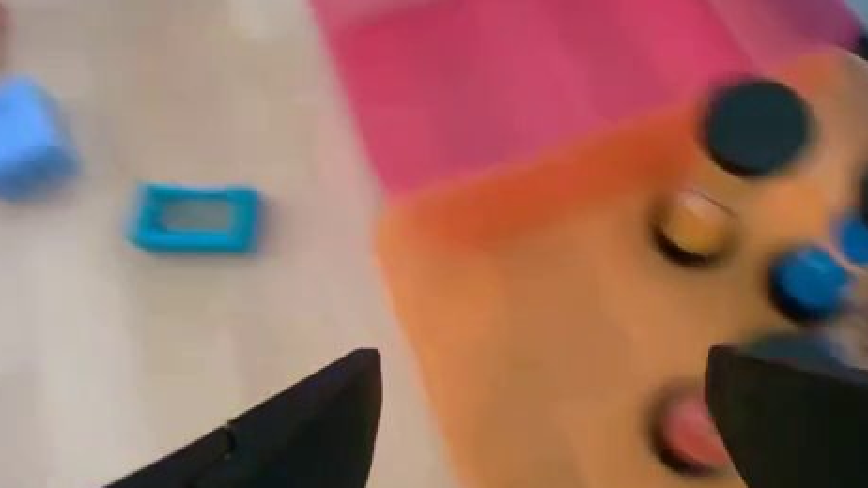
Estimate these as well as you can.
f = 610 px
### The cylinders is the target. Which way does the teal block @ column 194, row 218 have to move in the image to reach it, right or left?
right

### Please say whether the teal block @ column 194, row 218 is too wide for gripper fingers that open to 0.02m. Write 1 for yes and 0 for no.
1

